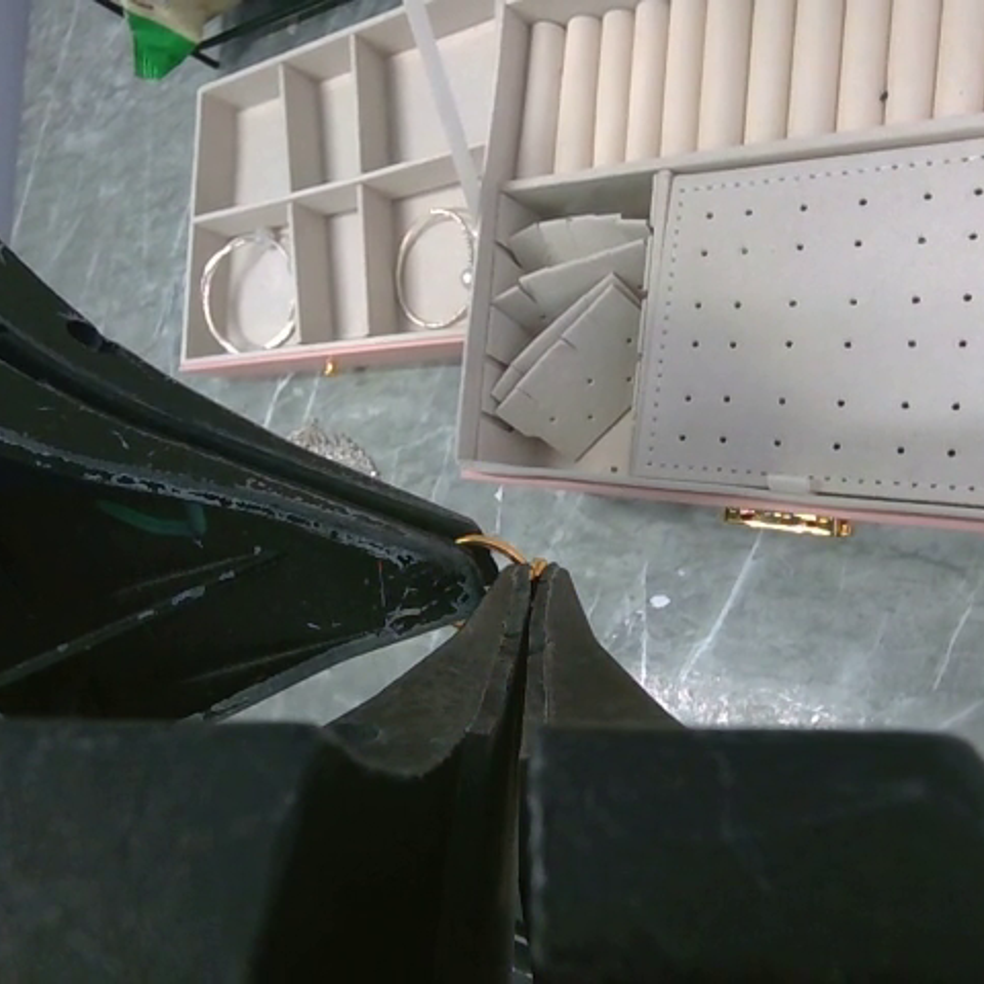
Prompt: Tell the distance of the fingers tips to the gold clasp located at (804, 523).
Response: About 10.6 cm straight-line.

